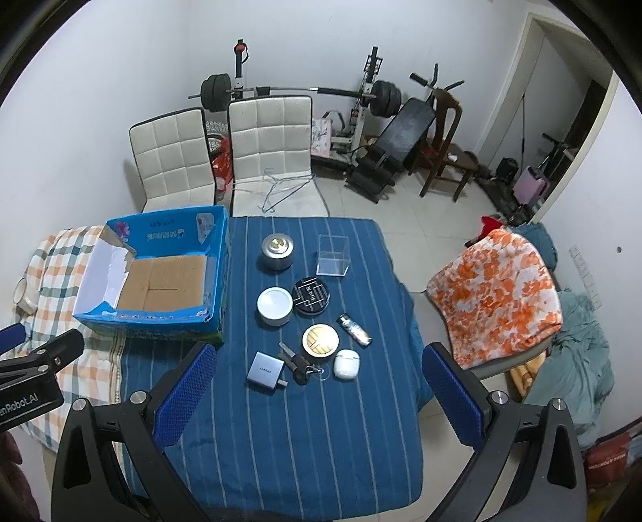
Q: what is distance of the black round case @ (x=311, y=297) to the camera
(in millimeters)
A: 482mm
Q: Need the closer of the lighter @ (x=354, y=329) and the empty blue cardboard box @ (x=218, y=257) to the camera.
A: the empty blue cardboard box
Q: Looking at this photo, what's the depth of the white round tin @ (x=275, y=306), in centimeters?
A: 45.4cm
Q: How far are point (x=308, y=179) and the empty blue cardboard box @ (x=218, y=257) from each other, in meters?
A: 0.914m
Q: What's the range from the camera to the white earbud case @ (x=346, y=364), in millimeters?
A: 422mm
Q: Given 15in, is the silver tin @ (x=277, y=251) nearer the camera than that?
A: nope
